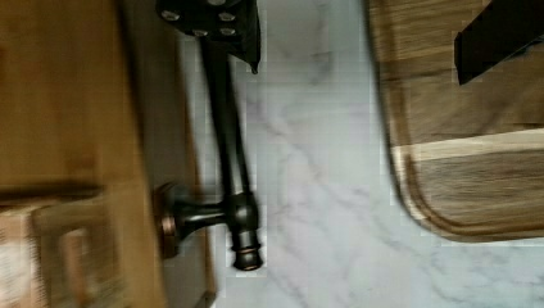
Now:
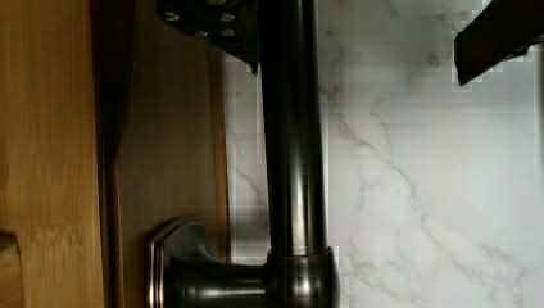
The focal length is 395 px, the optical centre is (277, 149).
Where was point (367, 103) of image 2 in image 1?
[279, 109]
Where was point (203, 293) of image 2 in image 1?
[190, 216]
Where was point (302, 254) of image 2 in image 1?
[238, 194]
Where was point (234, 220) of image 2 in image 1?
[203, 188]
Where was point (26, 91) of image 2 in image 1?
[103, 122]
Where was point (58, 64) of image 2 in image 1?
[118, 109]
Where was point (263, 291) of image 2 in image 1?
[221, 214]
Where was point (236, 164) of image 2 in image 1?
[202, 153]
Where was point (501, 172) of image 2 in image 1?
[358, 144]
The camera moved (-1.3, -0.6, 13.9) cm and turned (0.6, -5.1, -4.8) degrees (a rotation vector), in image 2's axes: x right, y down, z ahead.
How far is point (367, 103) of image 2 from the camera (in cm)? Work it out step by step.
Same point in image 1: (279, 109)
Lens distortion: small
With the camera's turn undone = (279, 109) rotated by (-0.6, 5.1, 4.8) degrees = (317, 115)
Shift in x = 317 - 367 = -50 px
Pixels from centre = 317 - 277 = 40 px
Depth = (focal length × move right - pixels from centre × move ahead) / shift = (395 × (-1.3) - 40 × 13.9) / (-50) = (-513.5 - 556) / (-50) = -1069.5 / (-50) = 21.4 cm
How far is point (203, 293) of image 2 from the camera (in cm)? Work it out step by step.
Same point in image 1: (190, 216)
Lens distortion: small
With the camera's turn undone = (190, 216) rotated by (-0.6, 5.1, 4.8) degrees = (221, 213)
Shift in y = 213 - 293 = -80 px
Pixels from centre = 213 - 149 = 64 px
Depth = (focal length × move down - pixels from centre × move ahead) / shift = (395 × (-0.6) - 64 × 13.9) / (-80) = (-237 - 889.6) / (-80) = -1126.6 / (-80) = 14.1 cm
